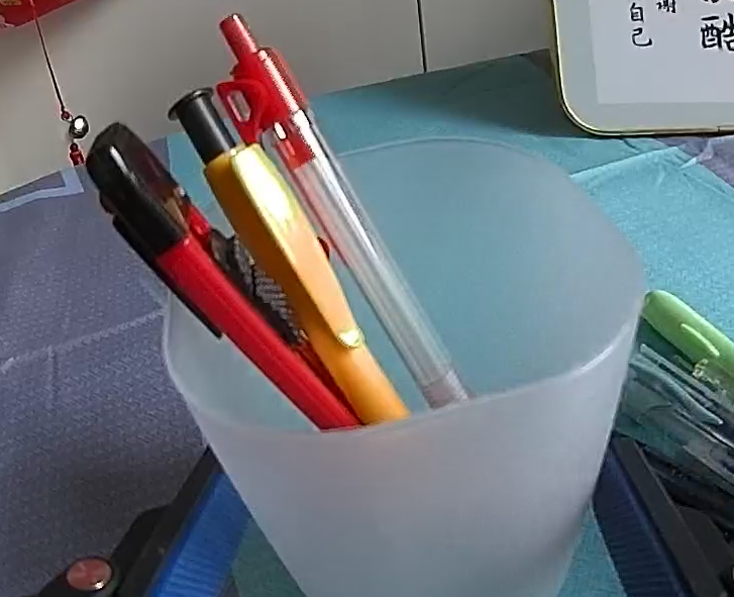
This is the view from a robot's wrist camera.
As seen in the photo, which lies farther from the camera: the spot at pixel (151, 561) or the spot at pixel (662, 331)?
the spot at pixel (662, 331)
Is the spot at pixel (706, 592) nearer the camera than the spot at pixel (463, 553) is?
yes
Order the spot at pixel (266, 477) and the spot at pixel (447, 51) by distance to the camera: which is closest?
the spot at pixel (266, 477)
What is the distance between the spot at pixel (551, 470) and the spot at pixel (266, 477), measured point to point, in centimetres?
approx. 4.1 cm
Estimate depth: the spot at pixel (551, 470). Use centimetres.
approx. 8.6 cm
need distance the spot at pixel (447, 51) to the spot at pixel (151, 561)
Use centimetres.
approx. 61.9 cm
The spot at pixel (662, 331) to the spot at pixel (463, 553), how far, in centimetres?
approx. 13.0 cm
